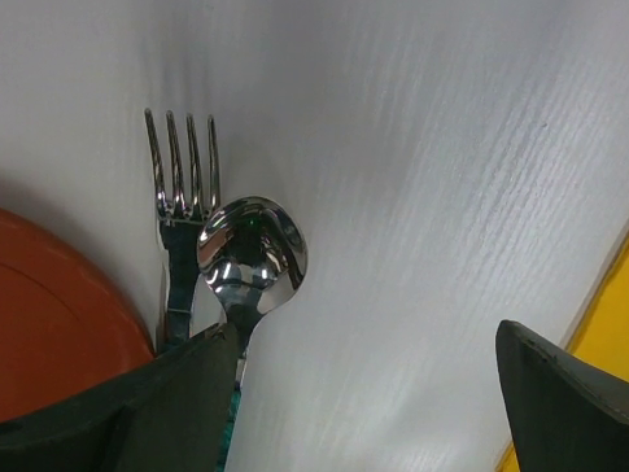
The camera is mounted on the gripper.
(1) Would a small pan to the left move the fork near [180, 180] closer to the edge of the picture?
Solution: no
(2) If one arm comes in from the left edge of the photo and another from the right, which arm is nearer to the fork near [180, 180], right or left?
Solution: left
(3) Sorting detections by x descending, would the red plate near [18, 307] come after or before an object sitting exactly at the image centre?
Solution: after
